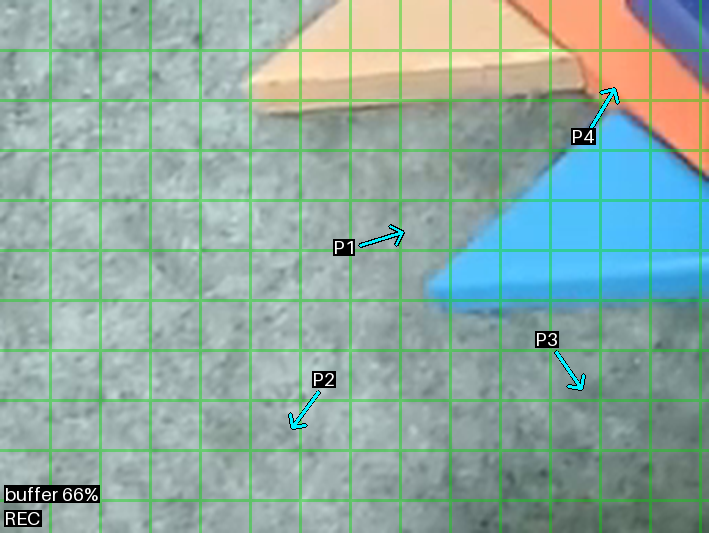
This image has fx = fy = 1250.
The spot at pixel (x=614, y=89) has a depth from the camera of 153mm.
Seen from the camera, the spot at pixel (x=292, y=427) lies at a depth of 157mm.
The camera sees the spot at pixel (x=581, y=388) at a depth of 146mm.
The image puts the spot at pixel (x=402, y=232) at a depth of 161mm.
